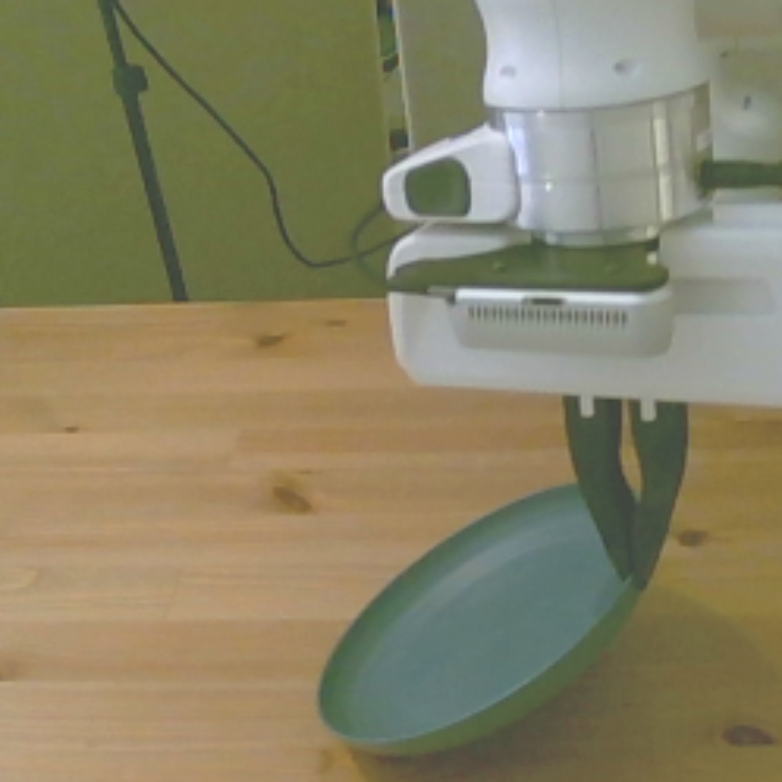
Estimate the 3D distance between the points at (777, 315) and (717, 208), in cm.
4.7
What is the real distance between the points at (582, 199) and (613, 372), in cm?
8.3
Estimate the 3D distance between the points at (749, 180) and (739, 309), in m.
0.049
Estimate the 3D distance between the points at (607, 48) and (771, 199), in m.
0.086
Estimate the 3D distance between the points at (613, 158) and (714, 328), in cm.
8.0
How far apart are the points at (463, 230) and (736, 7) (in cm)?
14.3
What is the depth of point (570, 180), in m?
0.444
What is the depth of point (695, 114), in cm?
45.2
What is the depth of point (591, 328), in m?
0.495
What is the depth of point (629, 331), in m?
0.489
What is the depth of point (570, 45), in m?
0.428
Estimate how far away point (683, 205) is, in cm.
45.8
